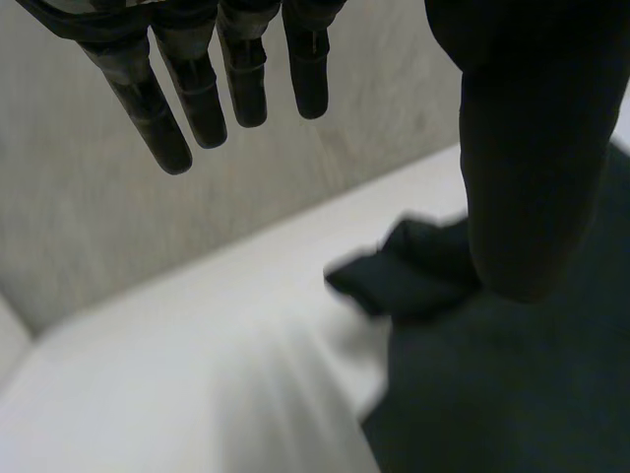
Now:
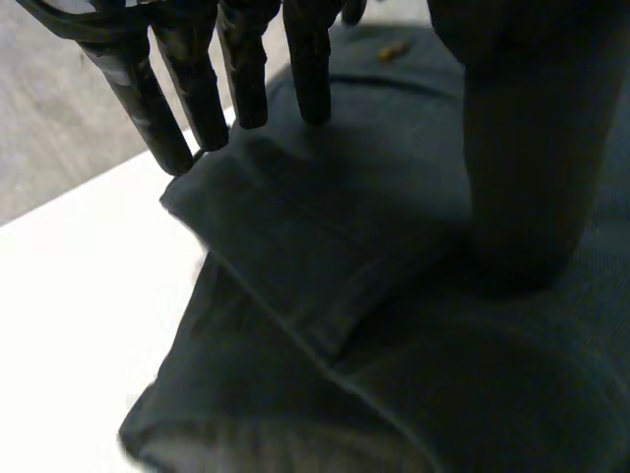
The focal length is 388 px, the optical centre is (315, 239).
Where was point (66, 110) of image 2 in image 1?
[339, 140]
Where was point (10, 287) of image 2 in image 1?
[314, 269]
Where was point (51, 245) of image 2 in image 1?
[334, 243]
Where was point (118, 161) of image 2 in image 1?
[364, 182]
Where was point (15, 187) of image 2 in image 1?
[295, 195]
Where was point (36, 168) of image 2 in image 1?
[311, 182]
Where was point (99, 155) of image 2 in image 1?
[353, 176]
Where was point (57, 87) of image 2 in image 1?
[337, 122]
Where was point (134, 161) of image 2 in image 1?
[379, 183]
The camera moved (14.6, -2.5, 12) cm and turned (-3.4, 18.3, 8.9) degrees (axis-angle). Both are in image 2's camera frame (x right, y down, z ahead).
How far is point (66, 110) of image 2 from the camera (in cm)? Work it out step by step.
In image 1: (339, 140)
Lens distortion: small
Corrected for the turn = (339, 140) rotated by (3.4, -18.3, -8.9) degrees = (194, 118)
Parallax in x = 194 - 66 = 128 px
Pixels from centre = 194 - 315 = -121 px
Depth = (focal length * move right - pixels from centre * move ahead) / parallax = (388 * 14.6 - (-121) * 12) / 128 = (5664.8 - (-1452)) / 128 = 7116.8 / 128 = 55.6 cm
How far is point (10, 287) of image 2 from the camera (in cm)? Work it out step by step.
In image 1: (314, 269)
Lens distortion: small
Corrected for the turn = (314, 269) rotated by (3.4, -18.3, -8.9) degrees = (189, 257)
Parallax in x = 189 - 10 = 179 px
Pixels from centre = 189 - 315 = -126 px
Depth = (focal length * move right - pixels from centre * move ahead) / parallax = (388 * 14.6 - (-126) * 12) / 179 = (5664.8 - (-1512)) / 179 = 7176.8 / 179 = 40.1 cm
